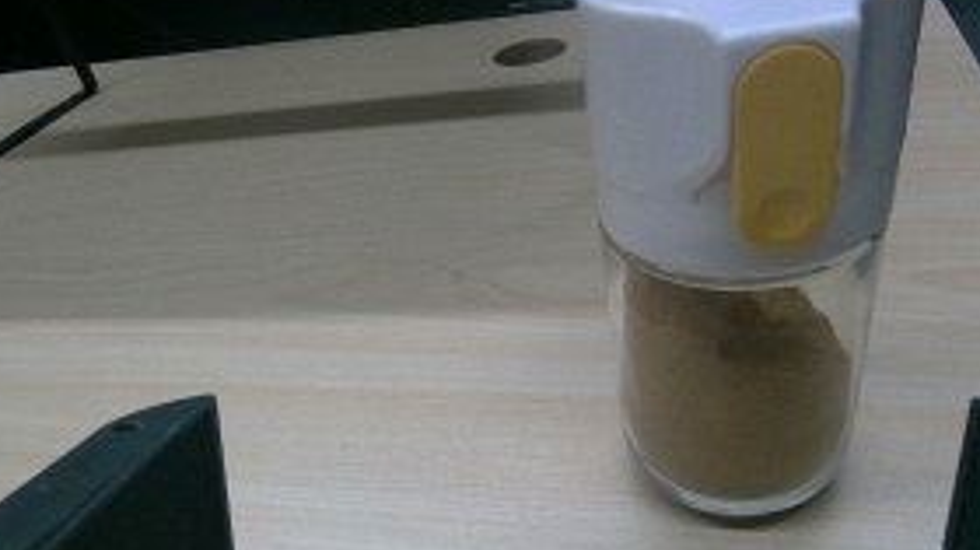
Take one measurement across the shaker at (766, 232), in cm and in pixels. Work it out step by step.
True size ≈ 4.7 cm
Opposite edges: (603, 232), (883, 232)
Size in the image = 883 - 603 = 280 px
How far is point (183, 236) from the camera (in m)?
0.34
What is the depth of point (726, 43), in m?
0.10
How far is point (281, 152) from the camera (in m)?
0.40
